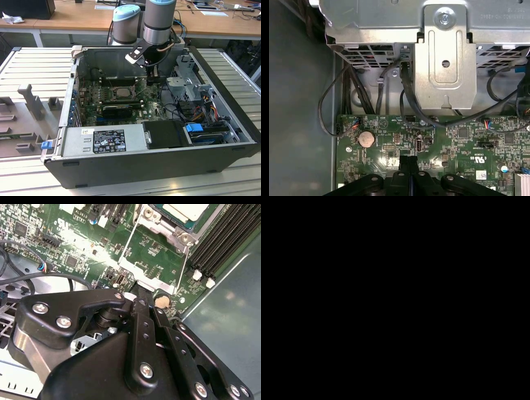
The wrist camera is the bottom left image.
The spot at [226, 315] closer than 400 mm to the lens?
Options: No | Yes
Yes
In this picture, how far from the camera is the spot at [130, 304]?
Options: 76 mm | 130 mm | 379 mm | 222 mm
130 mm
Tell me how far into the scene the spot at [60, 303] sits, measured from the camera.
Options: 39 mm | 79 mm
79 mm
